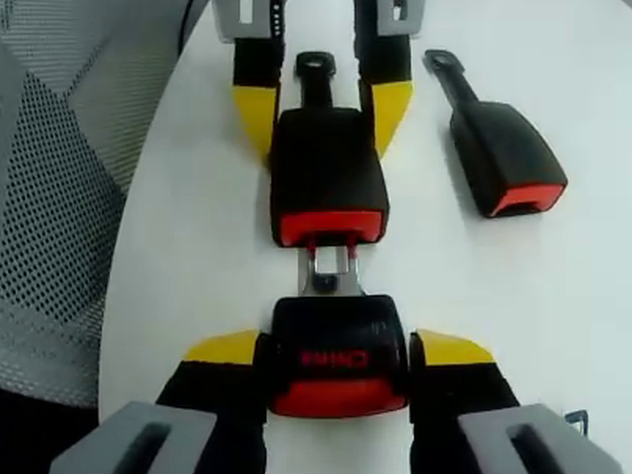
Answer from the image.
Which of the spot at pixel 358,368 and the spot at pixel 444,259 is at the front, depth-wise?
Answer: spot at pixel 358,368
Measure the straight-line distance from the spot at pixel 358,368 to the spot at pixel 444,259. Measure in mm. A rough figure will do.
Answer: 81
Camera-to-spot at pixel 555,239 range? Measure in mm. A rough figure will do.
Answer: 168
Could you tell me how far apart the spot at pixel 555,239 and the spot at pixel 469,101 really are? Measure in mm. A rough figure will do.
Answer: 109
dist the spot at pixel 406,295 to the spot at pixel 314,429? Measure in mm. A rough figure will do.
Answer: 74
